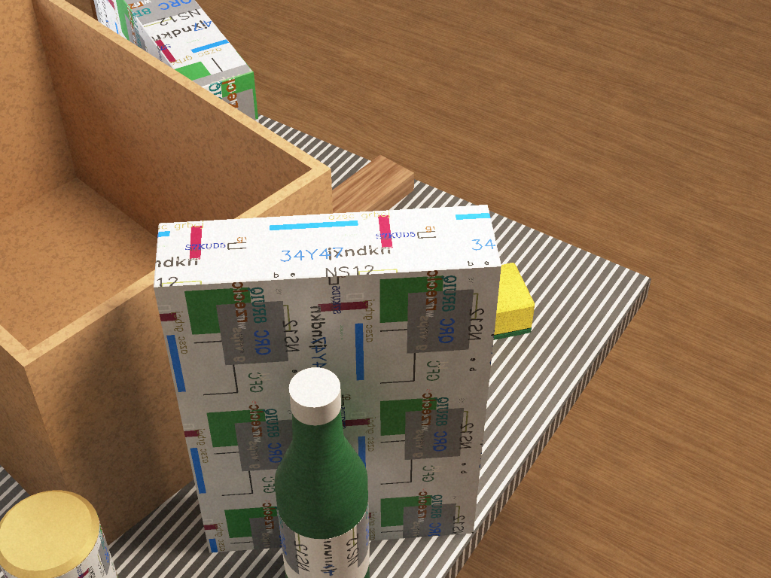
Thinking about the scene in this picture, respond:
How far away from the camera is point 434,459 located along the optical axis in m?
0.78

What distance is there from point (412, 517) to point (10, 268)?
1.543 ft

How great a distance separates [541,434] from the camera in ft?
3.01

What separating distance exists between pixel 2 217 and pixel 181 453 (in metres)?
0.38

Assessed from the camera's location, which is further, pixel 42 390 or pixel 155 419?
pixel 155 419

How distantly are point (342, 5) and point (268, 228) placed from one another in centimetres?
241.6

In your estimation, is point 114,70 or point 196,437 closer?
point 196,437

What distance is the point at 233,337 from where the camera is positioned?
672 mm

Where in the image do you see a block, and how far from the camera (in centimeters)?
[373,187], 109.5 centimeters

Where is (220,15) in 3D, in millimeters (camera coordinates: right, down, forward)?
(-432, -718, 2942)

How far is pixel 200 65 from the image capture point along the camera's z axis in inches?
36.70

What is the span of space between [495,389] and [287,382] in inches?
11.43

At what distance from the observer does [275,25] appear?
291.0 centimetres

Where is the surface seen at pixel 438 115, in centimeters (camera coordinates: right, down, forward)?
(12.5, -40.9, 264.0)

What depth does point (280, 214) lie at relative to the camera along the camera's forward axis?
79.3cm

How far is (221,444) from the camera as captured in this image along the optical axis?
74.5cm

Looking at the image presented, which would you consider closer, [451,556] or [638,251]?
[451,556]

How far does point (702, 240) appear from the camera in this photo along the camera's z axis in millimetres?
2340
